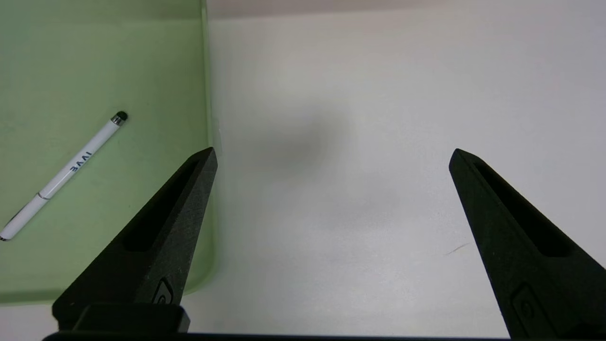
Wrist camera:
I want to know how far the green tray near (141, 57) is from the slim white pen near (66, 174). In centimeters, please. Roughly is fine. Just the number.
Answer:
11
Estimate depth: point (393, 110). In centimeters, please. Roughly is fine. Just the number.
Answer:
26
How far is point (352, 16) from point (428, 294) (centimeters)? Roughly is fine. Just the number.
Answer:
25
